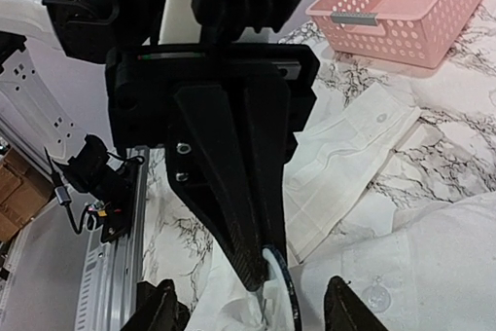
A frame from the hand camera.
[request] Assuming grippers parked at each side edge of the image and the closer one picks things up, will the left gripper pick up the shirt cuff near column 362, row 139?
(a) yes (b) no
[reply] (b) no
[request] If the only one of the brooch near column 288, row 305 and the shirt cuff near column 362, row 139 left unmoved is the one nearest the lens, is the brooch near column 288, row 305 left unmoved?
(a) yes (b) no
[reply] (a) yes
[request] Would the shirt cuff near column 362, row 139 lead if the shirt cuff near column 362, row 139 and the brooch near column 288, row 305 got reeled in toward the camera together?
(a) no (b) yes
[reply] (a) no
